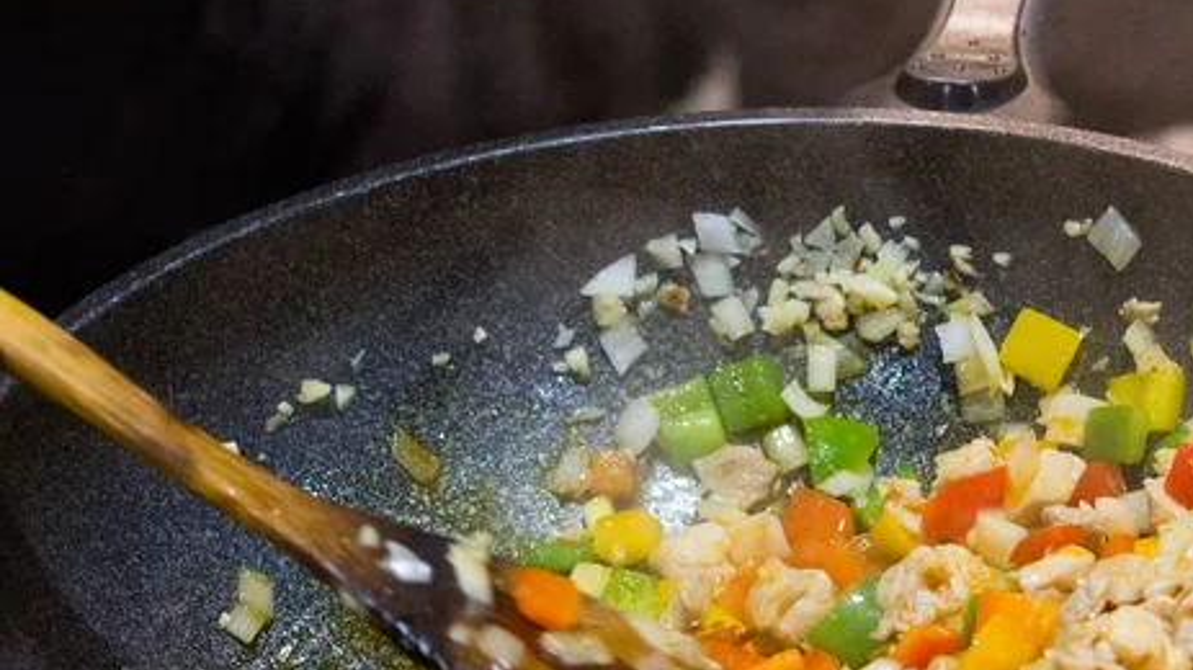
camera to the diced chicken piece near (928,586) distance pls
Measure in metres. 0.499
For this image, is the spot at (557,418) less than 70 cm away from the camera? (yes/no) yes
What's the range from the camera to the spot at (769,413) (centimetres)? 55.0
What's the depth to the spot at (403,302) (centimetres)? 53.4
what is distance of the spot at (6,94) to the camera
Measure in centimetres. 51.0
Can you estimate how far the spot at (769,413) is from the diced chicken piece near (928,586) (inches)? 2.9
